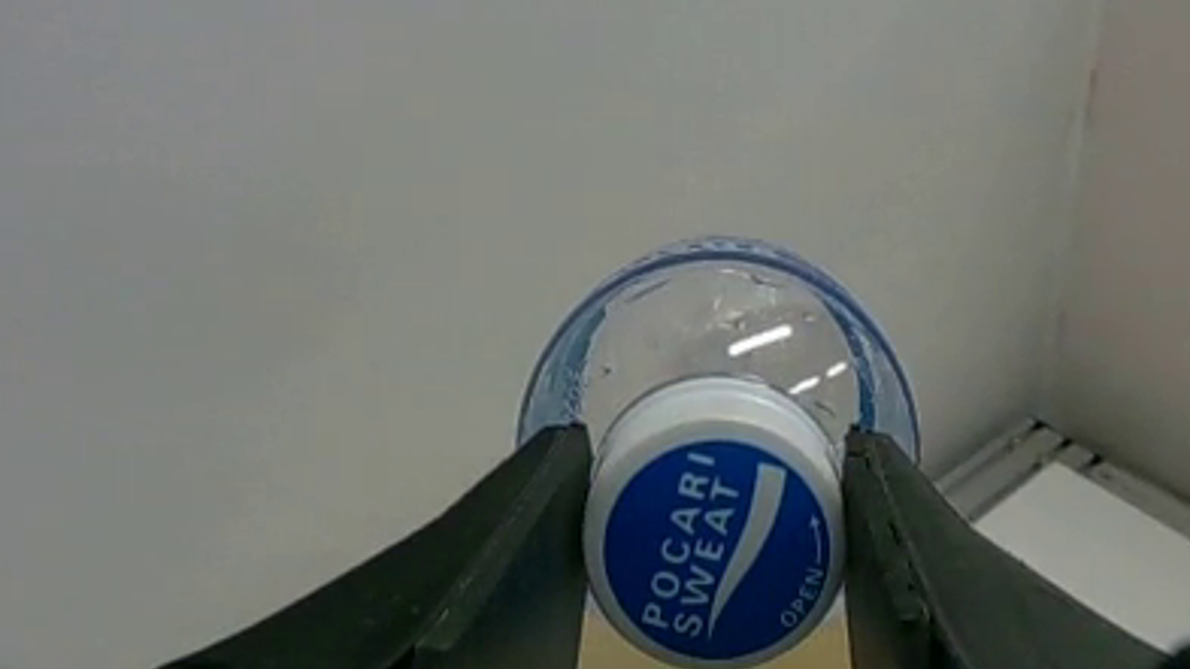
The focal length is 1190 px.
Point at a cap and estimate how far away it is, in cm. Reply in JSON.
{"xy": [713, 531], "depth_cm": 14.4}
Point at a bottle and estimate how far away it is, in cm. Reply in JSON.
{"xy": [722, 349], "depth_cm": 18.2}
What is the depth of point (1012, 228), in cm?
91.7
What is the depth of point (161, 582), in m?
0.519
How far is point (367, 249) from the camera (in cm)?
52.8
